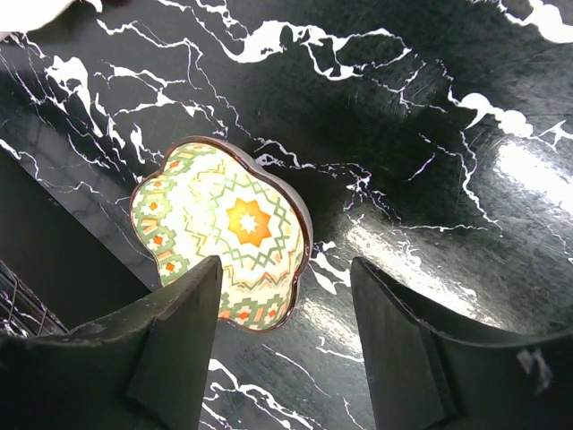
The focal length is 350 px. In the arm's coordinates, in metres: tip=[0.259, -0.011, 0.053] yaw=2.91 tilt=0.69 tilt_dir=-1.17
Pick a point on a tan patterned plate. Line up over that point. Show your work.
Tan patterned plate: pixel (211, 202)
Going straight down, the gripper lands at: (298, 253)
Error right in the picture ~ -0.061 m
Error up in the picture ~ 0.012 m
Picture right, in the arm's axes = (cos(yaw), sin(yaw)) = (cos(2.91), sin(2.91)) = (-0.973, 0.230)
Picture up, in the arm's axes = (-sin(yaw), cos(yaw)) = (-0.230, -0.973)
Move = error right * picture right + error up * picture up = -0.061 * (-0.973, 0.230) + 0.012 * (-0.230, -0.973) = (0.057, -0.026) m
Goal = tip + move = (0.259, -0.011) + (0.057, -0.026) = (0.316, -0.037) m
Length of the move = sqrt(0.057**2 + (-0.026)**2) = 0.063 m
Lined up already (within 0.02 m)? 0.063 >= 0.02, so no
